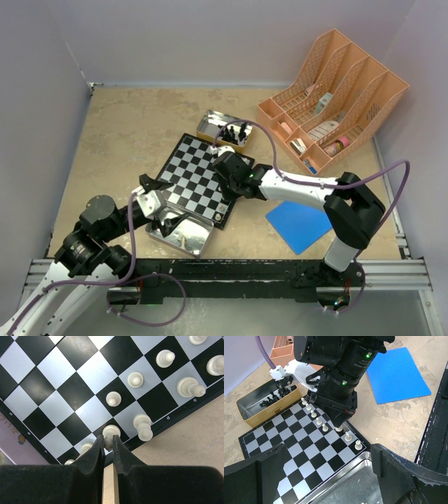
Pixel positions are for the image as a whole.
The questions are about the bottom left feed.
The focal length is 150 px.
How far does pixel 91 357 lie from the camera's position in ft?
0.507

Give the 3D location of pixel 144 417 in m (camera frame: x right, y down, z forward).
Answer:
(0.035, -0.003, 0.161)

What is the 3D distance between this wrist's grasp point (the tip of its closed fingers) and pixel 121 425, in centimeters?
2.9

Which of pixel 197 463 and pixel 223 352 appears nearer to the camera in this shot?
pixel 223 352

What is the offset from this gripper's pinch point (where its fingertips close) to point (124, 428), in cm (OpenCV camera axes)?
(1.7, -0.8, 2.3)

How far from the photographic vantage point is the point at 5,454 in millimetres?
160

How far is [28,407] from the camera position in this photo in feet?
0.588

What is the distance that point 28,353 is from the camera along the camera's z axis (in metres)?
0.160

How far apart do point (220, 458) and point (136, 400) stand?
13.1cm

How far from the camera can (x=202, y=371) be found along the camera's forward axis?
147 millimetres

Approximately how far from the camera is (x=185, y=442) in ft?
0.614

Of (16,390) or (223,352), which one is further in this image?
(16,390)

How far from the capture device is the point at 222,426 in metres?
0.177

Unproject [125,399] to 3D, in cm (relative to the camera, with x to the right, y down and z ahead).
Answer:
(1.5, -2.1, 16.3)

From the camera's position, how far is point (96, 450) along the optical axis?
0.100 meters

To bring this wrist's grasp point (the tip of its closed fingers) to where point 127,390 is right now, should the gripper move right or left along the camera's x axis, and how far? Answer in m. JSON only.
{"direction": "right", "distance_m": 0.020}

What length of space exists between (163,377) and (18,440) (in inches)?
7.17

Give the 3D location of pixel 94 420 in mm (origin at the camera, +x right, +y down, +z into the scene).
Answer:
(-20, 1, 174)

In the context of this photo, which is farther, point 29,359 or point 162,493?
point 29,359

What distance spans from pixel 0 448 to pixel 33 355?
0.106 m

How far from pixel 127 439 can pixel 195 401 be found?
8.2 cm

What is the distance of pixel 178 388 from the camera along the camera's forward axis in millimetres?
150

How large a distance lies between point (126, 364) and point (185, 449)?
12.6 cm

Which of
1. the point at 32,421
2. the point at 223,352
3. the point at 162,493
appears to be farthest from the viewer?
the point at 32,421

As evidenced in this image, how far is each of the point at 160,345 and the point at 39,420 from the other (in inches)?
6.14

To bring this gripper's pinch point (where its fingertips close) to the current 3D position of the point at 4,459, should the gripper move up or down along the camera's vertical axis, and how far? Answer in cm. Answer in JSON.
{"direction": "down", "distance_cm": 4.2}

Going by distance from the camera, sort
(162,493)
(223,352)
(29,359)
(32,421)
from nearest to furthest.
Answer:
(162,493), (223,352), (29,359), (32,421)
